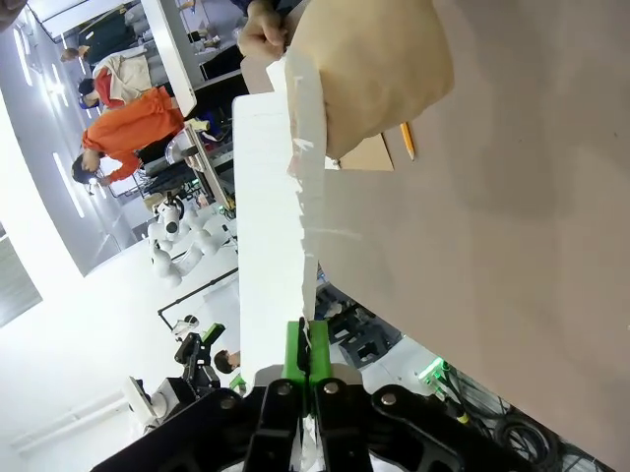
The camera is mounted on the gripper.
> In this picture, how far from the camera is the point at (16, 317)?
(a) 320cm
(b) 166cm
(a)
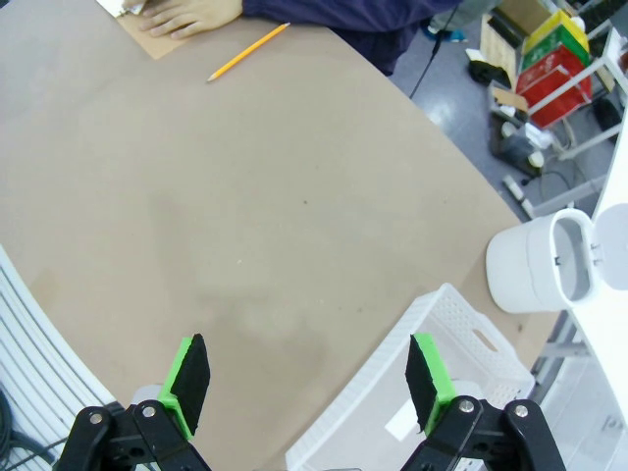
> In this picture, how far from the camera is the point at (117, 21)?
(a) 127cm
(b) 74cm
(c) 44cm
(c)
